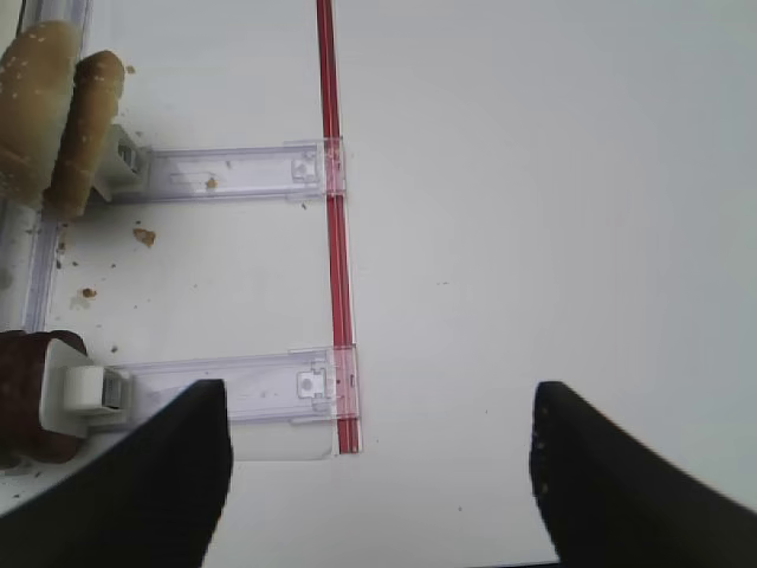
What's the distance to the patties at <24, 397> from the camera position?
a: 113 mm b: 245 mm
b

How should I move, left or right, to get my gripper in line with the patties at <24, 397>?
a: right b: left
b

